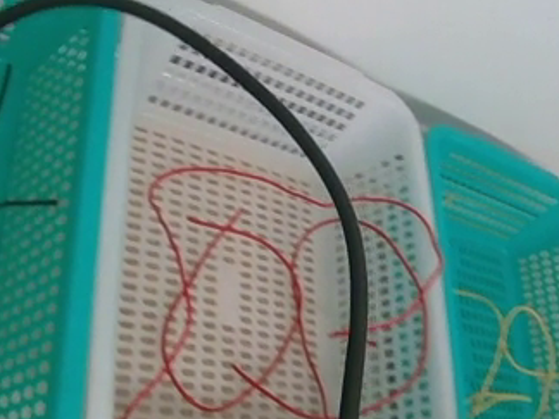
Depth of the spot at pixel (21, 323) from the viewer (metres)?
Maybe 0.381 metres.
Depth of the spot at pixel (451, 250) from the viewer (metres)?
Maybe 0.709 metres.
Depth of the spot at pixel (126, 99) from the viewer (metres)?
Maybe 0.427 metres.
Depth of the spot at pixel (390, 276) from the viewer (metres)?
Maybe 0.541 metres.
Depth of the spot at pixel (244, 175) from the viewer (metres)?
Maybe 0.579 metres.
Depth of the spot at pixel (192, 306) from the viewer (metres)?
Maybe 0.502 metres.
